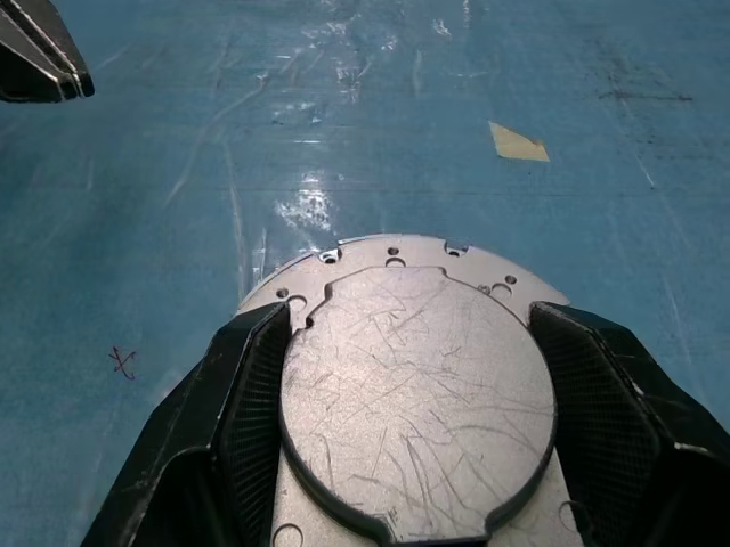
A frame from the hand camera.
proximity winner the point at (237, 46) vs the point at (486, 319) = point at (486, 319)
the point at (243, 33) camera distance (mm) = 269
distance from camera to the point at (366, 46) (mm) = 268
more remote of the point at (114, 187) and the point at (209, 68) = point at (209, 68)
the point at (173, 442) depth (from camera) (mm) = 59
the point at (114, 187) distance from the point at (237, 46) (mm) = 126
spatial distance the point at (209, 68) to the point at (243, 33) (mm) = 45
